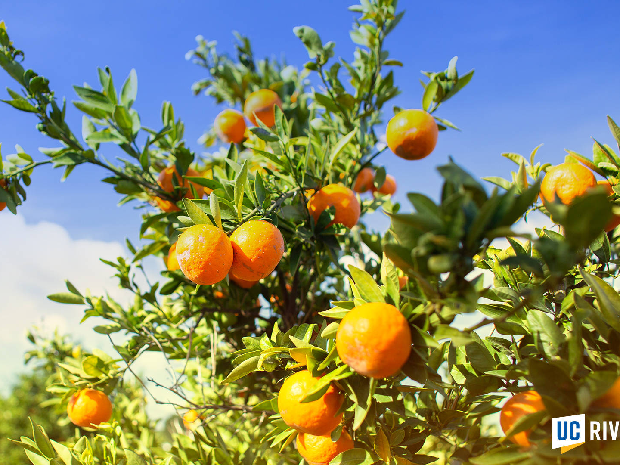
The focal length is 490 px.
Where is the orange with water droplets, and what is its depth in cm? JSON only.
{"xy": [374, 339], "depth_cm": 41.5}
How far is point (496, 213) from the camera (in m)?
0.368
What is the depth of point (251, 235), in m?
0.571
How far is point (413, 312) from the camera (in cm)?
44.9
